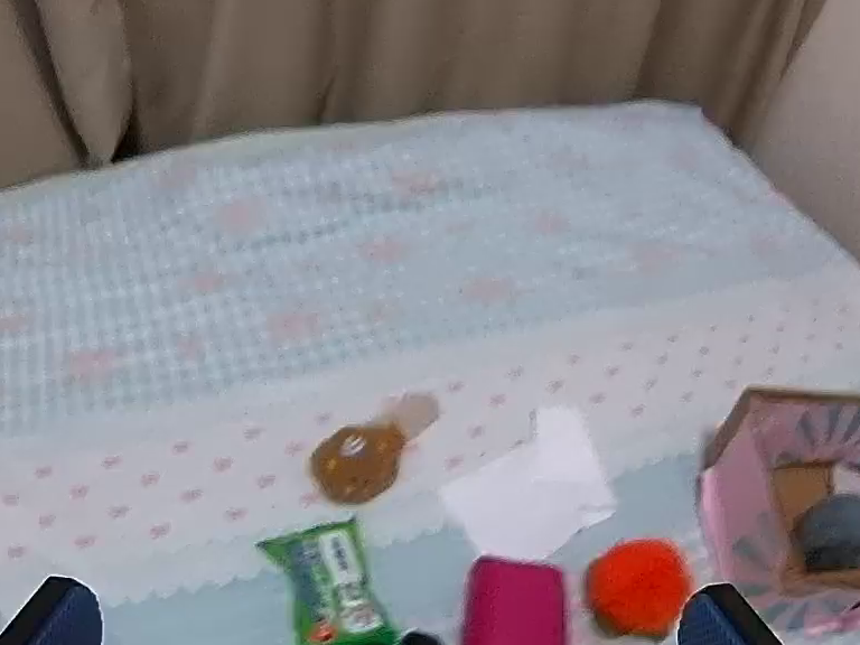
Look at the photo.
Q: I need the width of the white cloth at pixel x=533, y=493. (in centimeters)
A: 9.3 centimeters
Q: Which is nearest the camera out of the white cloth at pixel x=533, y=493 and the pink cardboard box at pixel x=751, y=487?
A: the pink cardboard box
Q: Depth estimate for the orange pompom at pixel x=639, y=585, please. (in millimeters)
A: 467 millimeters
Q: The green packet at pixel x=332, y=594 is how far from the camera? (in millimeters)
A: 462 millimeters
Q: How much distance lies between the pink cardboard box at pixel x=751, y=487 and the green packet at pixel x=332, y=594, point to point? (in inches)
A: 13.0 inches
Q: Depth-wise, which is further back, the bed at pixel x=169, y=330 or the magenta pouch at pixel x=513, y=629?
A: the bed
